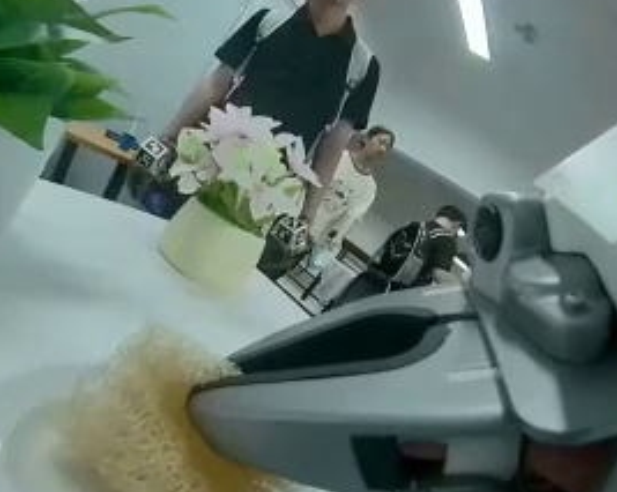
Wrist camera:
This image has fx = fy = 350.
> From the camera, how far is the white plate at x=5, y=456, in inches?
2.7 inches
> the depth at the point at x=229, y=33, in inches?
96.1 inches
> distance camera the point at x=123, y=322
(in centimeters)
20.6 centimeters
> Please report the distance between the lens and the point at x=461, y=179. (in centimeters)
367.2 centimeters
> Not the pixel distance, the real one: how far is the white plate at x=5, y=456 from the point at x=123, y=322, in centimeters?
14.1 centimeters
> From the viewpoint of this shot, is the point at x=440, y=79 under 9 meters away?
Yep
